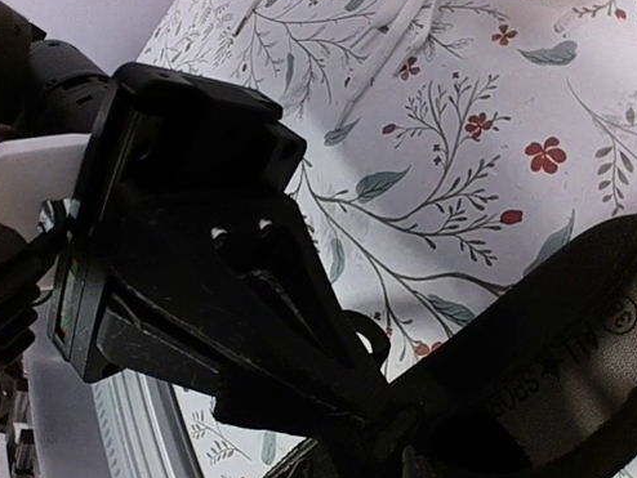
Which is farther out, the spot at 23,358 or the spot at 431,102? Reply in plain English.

I think the spot at 23,358.

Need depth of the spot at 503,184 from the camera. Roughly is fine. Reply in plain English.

That's 168 mm.

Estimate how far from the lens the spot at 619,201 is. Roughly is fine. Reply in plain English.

That's 133 mm.

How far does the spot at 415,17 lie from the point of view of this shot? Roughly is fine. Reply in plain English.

Close to 221 mm.

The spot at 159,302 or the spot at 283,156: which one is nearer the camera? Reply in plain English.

Should be the spot at 159,302.

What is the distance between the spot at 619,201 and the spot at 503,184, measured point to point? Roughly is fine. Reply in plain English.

49 mm

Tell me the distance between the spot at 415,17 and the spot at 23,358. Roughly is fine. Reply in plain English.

About 951 mm, straight-line.

